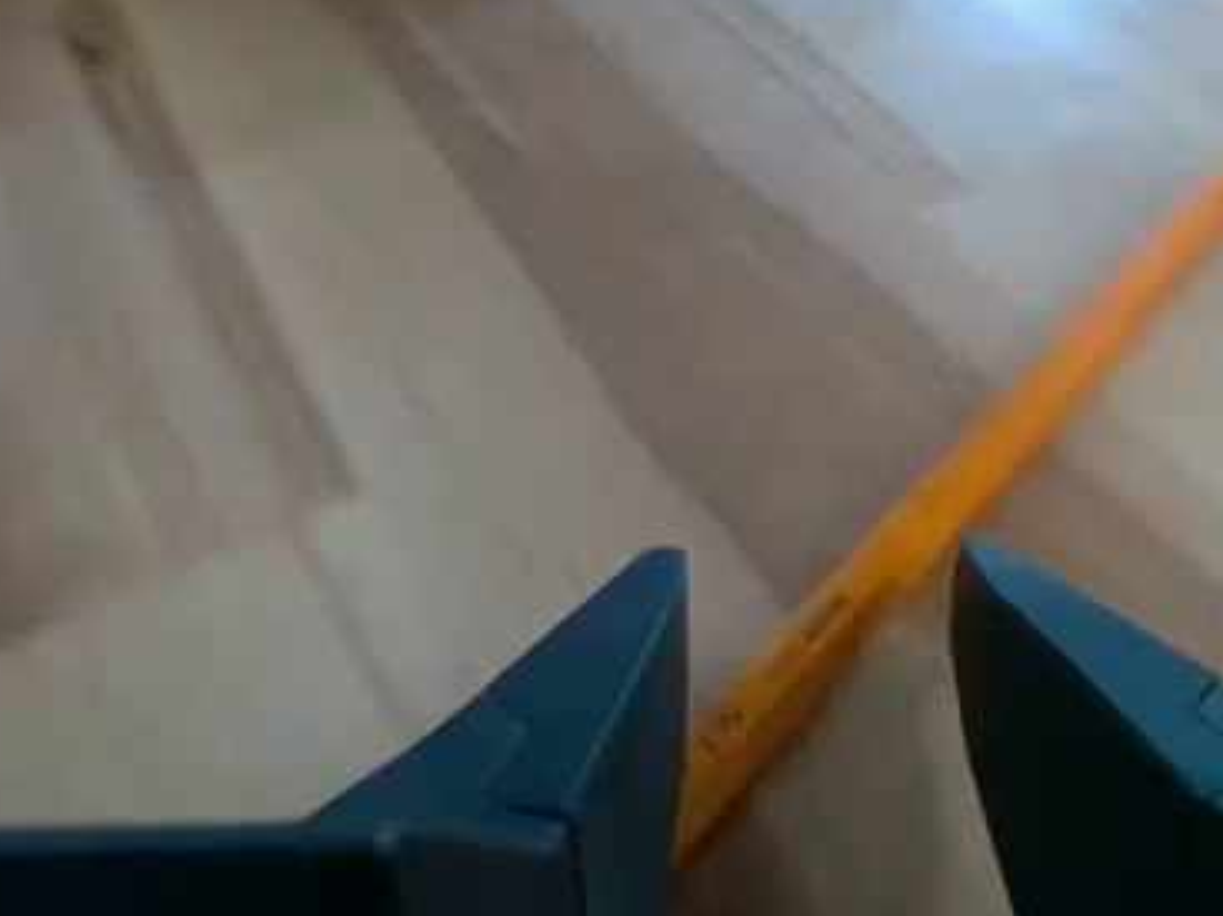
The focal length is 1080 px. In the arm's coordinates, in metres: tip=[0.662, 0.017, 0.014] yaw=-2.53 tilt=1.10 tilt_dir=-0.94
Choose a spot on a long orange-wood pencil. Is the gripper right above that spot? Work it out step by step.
Long orange-wood pencil: pixel (1011, 438)
Where the gripper would land: (813, 619)
Gap right in the image ≈ 0.025 m
Gap up in the image ≈ 0.024 m
Image right, in the arm's axes = (cos(yaw), sin(yaw)) = (cos(-2.53), sin(-2.53)) = (-0.819, -0.574)
Image up, in the arm's axes = (-sin(yaw), cos(yaw)) = (0.574, -0.819)
Move = gap right · image right + gap up · image up = 0.025 · (-0.819, -0.574) + 0.024 · (0.574, -0.819) = (-0.007, -0.034) m
Goal = tip + move = (0.662, 0.017) + (-0.007, -0.034) = (0.655, -0.017) m
Distance to move = √((-0.007)² + (-0.034)²) = 0.035 m
Lined up (within 0.02 m)? 0.035 ≥ 0.02, so no
